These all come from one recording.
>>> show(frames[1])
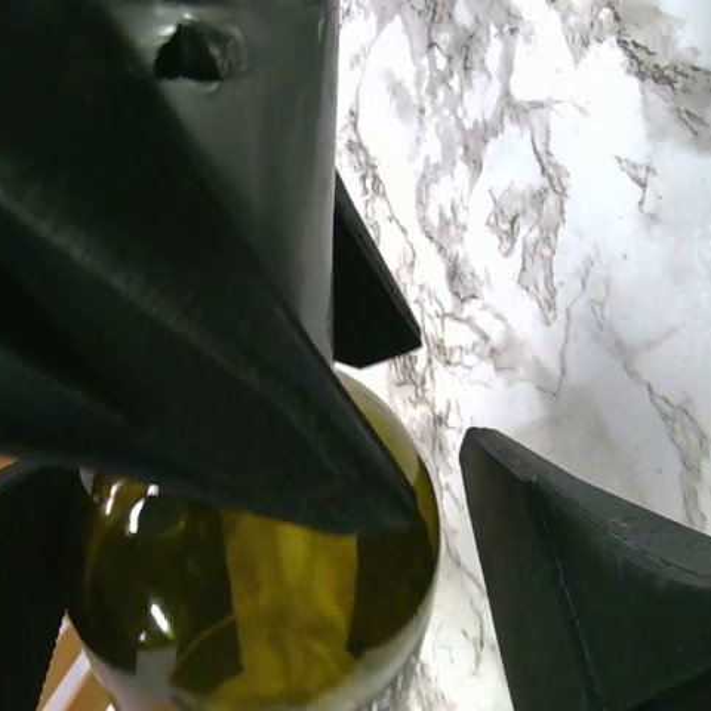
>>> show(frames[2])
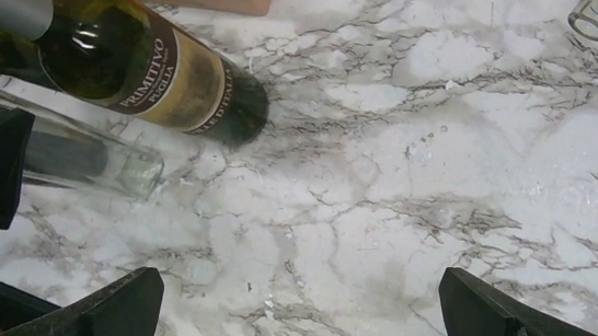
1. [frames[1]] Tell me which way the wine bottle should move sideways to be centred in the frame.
Right
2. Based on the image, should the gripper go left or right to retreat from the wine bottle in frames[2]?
Right
